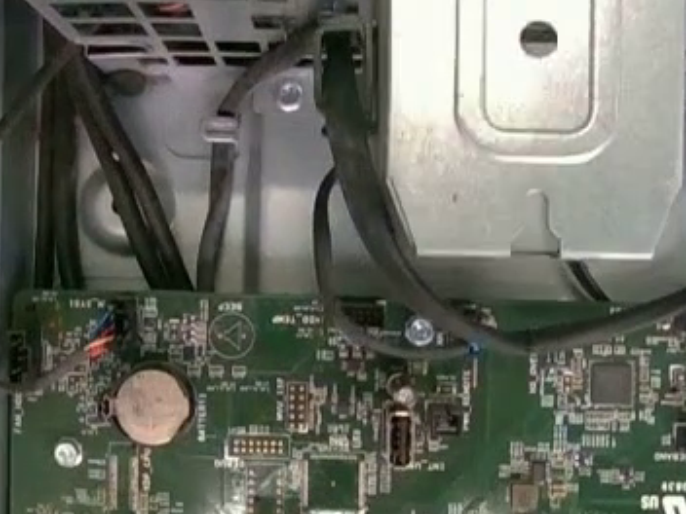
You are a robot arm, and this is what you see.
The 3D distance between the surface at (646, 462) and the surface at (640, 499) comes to 1.0 cm.
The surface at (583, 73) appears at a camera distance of 12.8 cm.
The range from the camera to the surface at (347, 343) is 20.8 cm.
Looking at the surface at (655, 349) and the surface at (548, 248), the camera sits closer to the surface at (548, 248).
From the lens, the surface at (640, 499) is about 20.9 cm away.
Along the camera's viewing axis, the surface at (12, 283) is 20.6 cm out.
